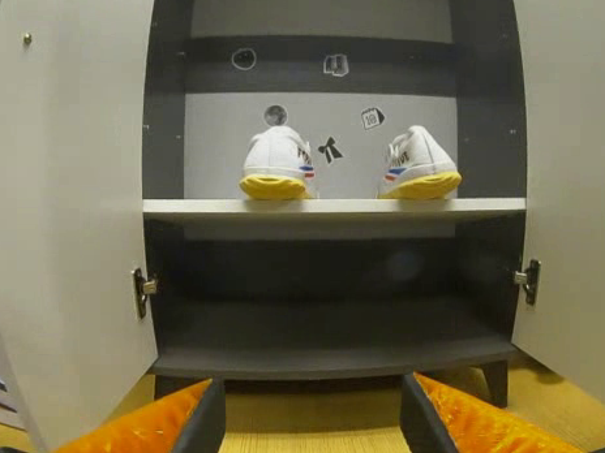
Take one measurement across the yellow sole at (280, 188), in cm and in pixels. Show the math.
Physical size: about 6.6 cm
Endpoints: (240, 188), (305, 188)
Size in pixels = 305 - 240 = 65 px
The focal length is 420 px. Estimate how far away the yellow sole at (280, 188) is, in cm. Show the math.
Depth = focal length * physical size / size in pixels = 420 * 6.6 / 65 = 42.6 cm
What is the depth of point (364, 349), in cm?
48.2
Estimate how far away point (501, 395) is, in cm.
47.7
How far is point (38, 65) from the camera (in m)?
0.23
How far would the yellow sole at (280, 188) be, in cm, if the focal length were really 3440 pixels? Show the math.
Depth = focal length * physical size / size in pixels = 3440 * 6.6 / 65 = 349.3 cm
